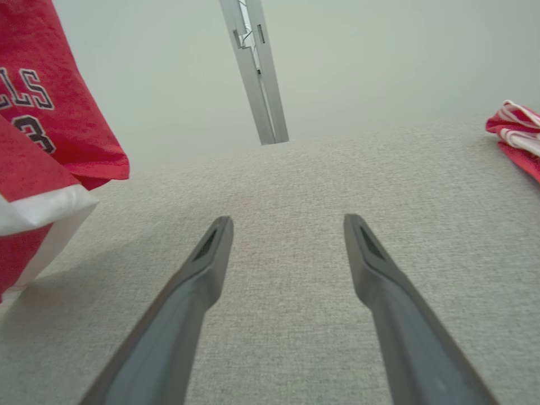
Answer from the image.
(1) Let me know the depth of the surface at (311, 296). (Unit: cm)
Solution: roughly 18 cm
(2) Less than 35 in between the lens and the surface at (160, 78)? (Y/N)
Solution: Y
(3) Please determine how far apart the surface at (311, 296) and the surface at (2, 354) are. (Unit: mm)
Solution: roughly 239 mm
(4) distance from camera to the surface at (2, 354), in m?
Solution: roughly 0.21 m
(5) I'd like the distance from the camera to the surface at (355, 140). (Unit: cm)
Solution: roughly 35 cm
